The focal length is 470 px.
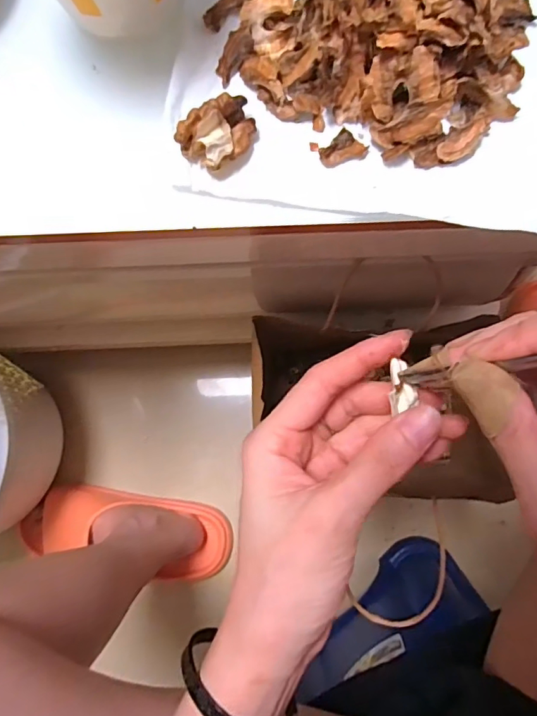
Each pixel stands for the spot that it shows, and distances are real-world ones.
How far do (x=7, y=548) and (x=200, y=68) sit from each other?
65.3 cm

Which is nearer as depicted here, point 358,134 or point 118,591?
point 358,134

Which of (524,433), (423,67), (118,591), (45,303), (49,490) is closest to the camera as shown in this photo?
(524,433)

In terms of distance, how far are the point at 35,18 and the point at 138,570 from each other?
44.0 cm

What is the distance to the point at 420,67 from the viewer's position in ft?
0.59

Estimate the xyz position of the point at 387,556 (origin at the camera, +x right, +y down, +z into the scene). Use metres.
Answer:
(0.156, 0.254, 0.633)

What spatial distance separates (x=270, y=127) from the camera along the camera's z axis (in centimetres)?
20.4

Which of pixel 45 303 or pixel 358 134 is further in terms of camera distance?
pixel 45 303

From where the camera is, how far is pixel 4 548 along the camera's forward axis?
0.66 metres

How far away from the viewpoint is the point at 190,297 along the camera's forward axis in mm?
595

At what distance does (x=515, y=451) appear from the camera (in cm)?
15.7

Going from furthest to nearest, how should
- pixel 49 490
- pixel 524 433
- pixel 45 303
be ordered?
pixel 49 490 → pixel 45 303 → pixel 524 433

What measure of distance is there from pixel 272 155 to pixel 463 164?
86mm

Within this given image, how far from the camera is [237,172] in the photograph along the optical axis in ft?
0.67

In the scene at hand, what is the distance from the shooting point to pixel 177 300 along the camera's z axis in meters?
0.59

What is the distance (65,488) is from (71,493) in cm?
2.6

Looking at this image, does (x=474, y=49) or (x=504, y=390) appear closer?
(x=504, y=390)

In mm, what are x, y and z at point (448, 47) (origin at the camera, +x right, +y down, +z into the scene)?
(75, -129, 176)

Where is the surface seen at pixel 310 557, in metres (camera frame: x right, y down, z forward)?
(0.016, 0.072, 0.182)

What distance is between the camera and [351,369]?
20.3cm

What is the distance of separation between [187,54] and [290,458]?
0.19 meters

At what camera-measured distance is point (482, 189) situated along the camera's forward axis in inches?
7.67

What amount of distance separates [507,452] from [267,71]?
183mm
